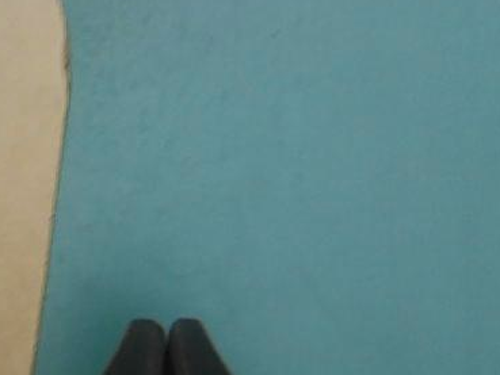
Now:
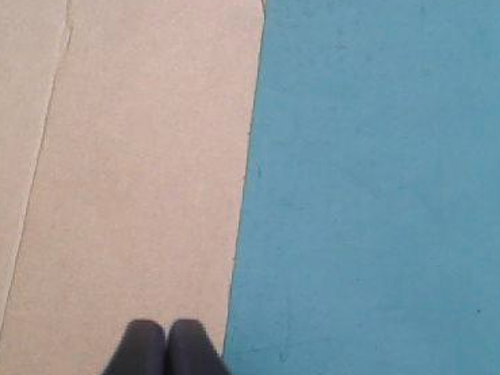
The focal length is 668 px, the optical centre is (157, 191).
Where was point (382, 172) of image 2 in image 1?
[175, 256]
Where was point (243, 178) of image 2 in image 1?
[43, 262]
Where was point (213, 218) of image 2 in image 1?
[12, 305]
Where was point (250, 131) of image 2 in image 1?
[51, 214]
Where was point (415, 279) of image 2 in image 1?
hidden
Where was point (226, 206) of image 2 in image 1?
[26, 292]
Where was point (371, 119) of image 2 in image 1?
[167, 203]
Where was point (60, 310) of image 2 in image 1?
out of view
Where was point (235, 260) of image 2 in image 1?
[32, 347]
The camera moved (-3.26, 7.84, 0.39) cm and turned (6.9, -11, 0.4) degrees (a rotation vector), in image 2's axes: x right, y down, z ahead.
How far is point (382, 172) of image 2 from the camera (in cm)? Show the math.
In image 1: (175, 256)
Lens distortion: small
With the camera's turn undone = (175, 256) rotated by (-6.9, 11, -0.4) degrees = (308, 341)
Parallax in y = 341 − 172 = 169 px
Pixels from centre = 341 − 191 = 150 px
Depth = (focal length × move down − pixels from centre × move ahead) ÷ parallax = (668 × 7.84 − 150 × 0.39) ÷ 169 = (5237.12 − 58.5) ÷ 169 = 5178.62 ÷ 169 = 30.6 cm
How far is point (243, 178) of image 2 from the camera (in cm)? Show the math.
In image 1: (43, 262)
Lens distortion: small
With the camera's turn undone = (43, 262) rotated by (-6.9, 11, -0.4) degrees = (172, 344)
Parallax in y = 344 − 178 = 166 px
Pixels from centre = 344 − 191 = 153 px
Depth = (focal length × move down − pixels from centre × move ahead) ÷ parallax = (668 × 7.84 − 153 × 0.39) ÷ 166 = (5237.12 − 59.67) ÷ 166 = 5177.45 ÷ 166 = 31.2 cm
